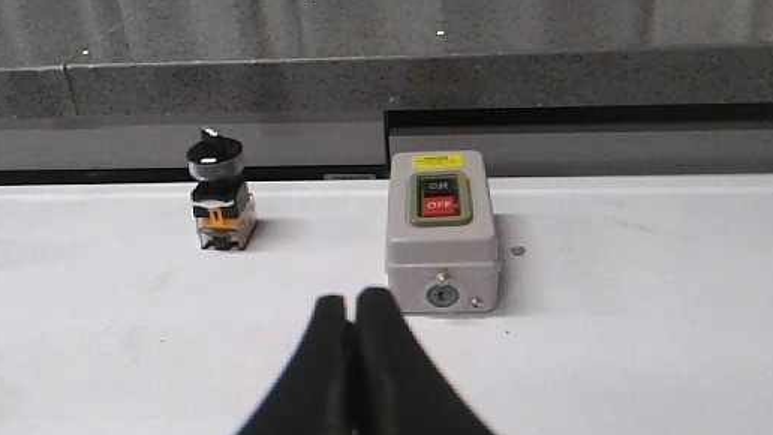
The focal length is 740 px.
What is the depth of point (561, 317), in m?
0.387
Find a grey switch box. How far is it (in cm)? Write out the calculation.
Pixel: (444, 267)
Endpoints: (387, 234), (495, 231)
Apparent size = √((495 − 387)² + (234 − 231)²) = 108 px
Real size ≈ 5.5 cm
Distance from the camera = focal length × real size ÷ apparent size = 740 × 5.5 ÷ 108 = 37.7 cm
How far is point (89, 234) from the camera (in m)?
0.497
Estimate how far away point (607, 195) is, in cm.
49.3
